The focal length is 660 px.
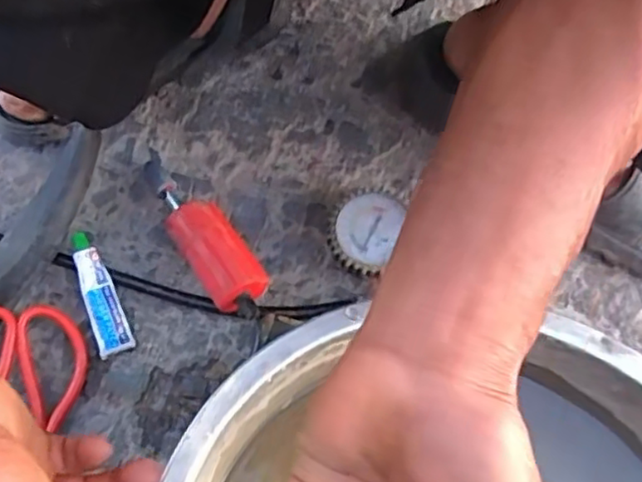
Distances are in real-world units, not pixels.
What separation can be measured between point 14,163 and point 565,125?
44.5cm

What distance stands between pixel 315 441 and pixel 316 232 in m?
0.295

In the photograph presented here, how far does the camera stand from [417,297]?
11.04 inches

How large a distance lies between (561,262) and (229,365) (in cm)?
29.0

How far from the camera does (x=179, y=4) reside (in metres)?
0.483

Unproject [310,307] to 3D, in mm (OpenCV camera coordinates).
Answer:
(-11, 52, 523)

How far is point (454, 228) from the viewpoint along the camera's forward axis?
287 millimetres

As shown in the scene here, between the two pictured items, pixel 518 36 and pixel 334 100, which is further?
pixel 334 100

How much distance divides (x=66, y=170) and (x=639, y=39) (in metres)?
0.384

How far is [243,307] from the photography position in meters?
0.492

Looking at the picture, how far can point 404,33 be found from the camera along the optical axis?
641 mm

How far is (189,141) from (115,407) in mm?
237

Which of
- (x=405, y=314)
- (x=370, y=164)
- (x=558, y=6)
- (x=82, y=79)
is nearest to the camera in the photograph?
(x=405, y=314)

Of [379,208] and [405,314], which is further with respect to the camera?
[379,208]

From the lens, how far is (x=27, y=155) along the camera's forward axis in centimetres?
54.9

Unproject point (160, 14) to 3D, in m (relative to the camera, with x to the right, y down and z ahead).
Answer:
(-0.118, -0.167, 0.472)

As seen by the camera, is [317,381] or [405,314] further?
[317,381]

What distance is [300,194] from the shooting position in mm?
570

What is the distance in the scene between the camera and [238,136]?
58.0 cm

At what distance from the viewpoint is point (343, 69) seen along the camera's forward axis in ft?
2.033

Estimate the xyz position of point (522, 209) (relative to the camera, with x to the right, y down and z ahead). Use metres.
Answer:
(0.080, -0.013, 0.288)

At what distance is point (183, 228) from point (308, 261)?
4.29 inches

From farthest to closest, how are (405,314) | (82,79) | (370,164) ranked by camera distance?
(370,164) → (82,79) → (405,314)
